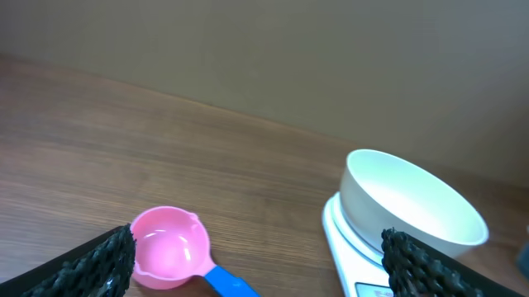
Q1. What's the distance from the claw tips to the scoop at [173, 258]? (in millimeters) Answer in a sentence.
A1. The scoop at [173, 258] lies roughly 202 millimetres from the fingertips.

